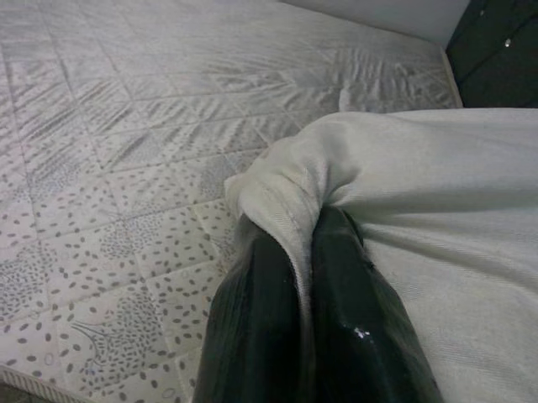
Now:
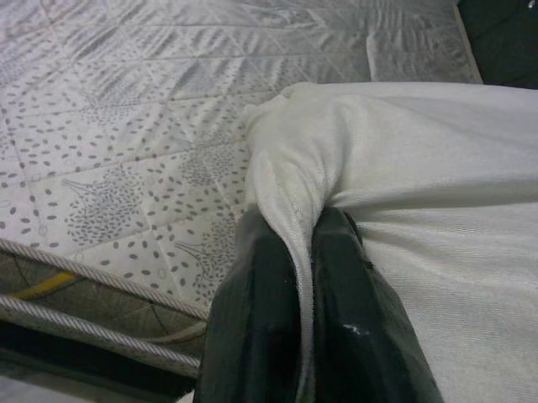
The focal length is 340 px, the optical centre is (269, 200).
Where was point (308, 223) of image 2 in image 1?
moved
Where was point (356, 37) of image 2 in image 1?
[327, 92]
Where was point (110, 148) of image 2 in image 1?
[36, 224]
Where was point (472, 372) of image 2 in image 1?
moved
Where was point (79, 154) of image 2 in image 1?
[2, 232]
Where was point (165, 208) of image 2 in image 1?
[75, 283]
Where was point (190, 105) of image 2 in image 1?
[130, 175]
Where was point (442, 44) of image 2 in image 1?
[426, 88]
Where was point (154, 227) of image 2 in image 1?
[58, 305]
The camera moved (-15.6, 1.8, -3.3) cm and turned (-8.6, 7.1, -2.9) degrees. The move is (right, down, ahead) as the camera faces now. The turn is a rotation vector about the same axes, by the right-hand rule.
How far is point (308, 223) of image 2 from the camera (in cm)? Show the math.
In image 1: it moved, so can't triangulate
Estimated depth ≈ 7.5 cm
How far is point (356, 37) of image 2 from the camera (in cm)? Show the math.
In image 1: (327, 92)
Lens distortion: small
With the camera's turn undone = (327, 92) rotated by (8.6, -7.1, 2.9) degrees = (293, 37)
Parallax in x = 293 - 356 = -63 px
Pixels from centre = 293 - 269 = 24 px
Depth = (focal length * move right - pixels from centre * move ahead) / parallax = (340 * (-15.6) - 24 * (-3.3)) / (-63) = (-5304 - (-79.2)) / (-63) = -5224.8 / (-63) = 82.9 cm
